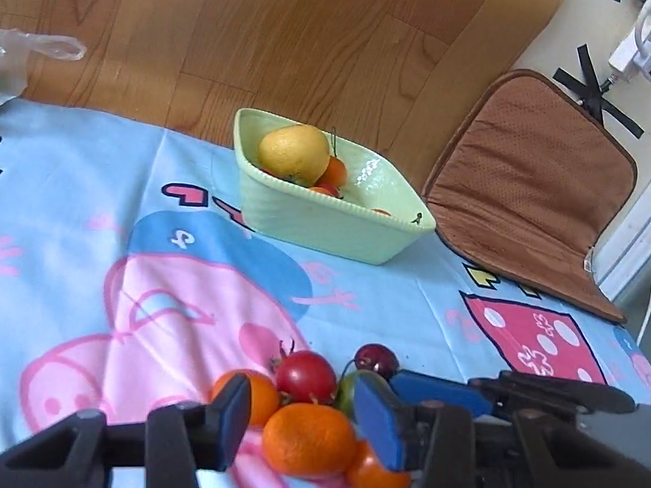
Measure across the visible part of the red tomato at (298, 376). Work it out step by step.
Actual size ~ 3.2 cm
Edges: (274, 375), (336, 378)
Size in the image = sqrt((336 - 274)**2 + (378 - 375)**2) = 62 px
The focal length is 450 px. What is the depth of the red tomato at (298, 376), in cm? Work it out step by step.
Distance = focal length * actual size / size in the image = 450 * 3.2 / 62 = 23.2 cm
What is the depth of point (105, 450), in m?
0.085
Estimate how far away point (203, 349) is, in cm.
23.5
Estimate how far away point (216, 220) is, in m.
0.327
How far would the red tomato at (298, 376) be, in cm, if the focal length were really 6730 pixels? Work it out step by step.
Distance = focal length * actual size / size in the image = 6730 * 3.2 / 62 = 347.4 cm
